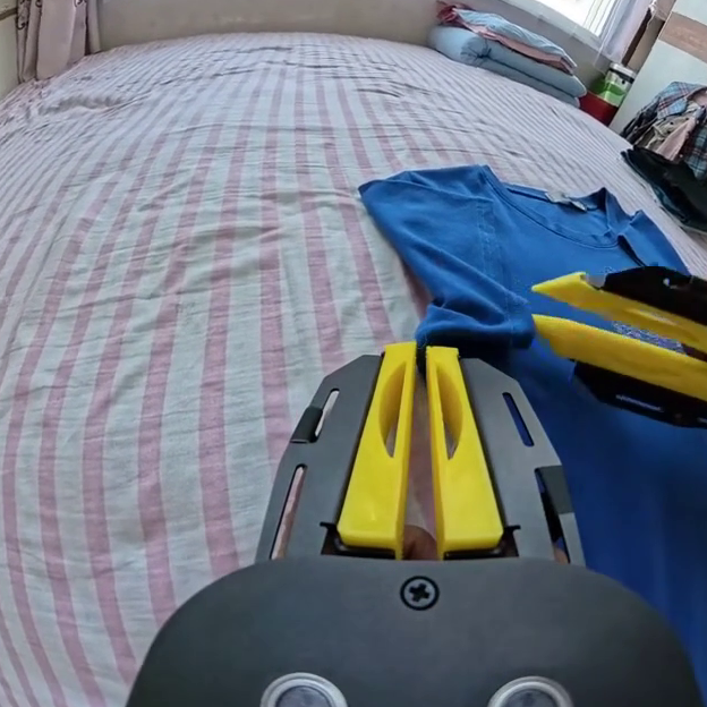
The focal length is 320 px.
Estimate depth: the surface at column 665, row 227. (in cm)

50.6 cm

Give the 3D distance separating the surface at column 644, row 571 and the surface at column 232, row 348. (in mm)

377 mm

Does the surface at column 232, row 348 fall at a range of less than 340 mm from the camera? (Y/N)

Y

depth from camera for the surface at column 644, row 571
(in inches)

5.8 in

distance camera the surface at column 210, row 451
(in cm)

19.6 cm

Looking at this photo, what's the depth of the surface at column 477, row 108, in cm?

63.8 cm

